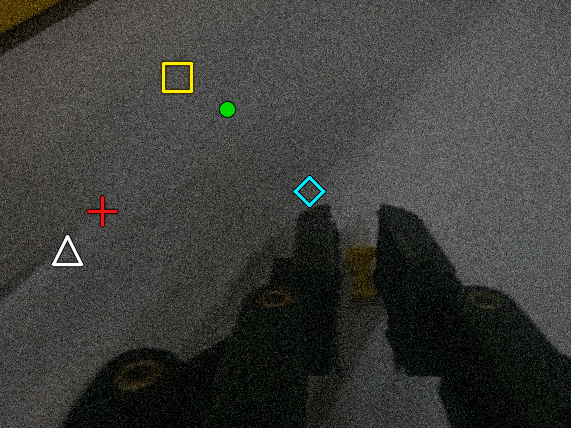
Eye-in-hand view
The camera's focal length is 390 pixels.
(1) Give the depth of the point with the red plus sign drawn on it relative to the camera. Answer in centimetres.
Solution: 12.3 cm
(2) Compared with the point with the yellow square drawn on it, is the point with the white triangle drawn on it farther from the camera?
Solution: No
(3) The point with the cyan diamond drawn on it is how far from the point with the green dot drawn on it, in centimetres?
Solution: 4.4 cm
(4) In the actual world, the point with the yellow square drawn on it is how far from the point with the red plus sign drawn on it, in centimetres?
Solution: 5.8 cm
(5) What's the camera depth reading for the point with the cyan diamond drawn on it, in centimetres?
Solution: 12.7 cm
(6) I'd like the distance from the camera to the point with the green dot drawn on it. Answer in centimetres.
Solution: 14.2 cm
